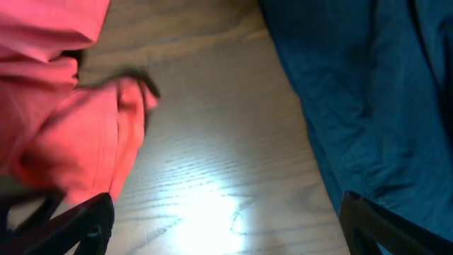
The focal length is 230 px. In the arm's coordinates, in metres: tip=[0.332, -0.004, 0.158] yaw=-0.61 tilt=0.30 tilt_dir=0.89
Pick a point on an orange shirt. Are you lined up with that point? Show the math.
Orange shirt: pixel (64, 134)
Where the gripper would land: (222, 137)
Offset right in the image ≈ -0.178 m
Offset up in the image ≈ 0.003 m
Image right, in the arm's axes = (cos(yaw), sin(yaw)) = (cos(-0.61), sin(-0.61)) = (0.820, -0.573)
Image up, in the arm's axes = (-sin(yaw), cos(yaw)) = (0.573, 0.820)
Move = offset right · image right + offset up · image up = -0.178 · (0.820, -0.573) + 0.003 · (0.573, 0.820) = (-0.144, 0.104) m
Goal = tip + move = (0.332, -0.004) + (-0.144, 0.104) = (0.188, 0.100) m
Length of the move = √((-0.144)² + 0.104²) = 0.178 m
Lined up (within 0.02 m)? 0.178 ≥ 0.02, so no
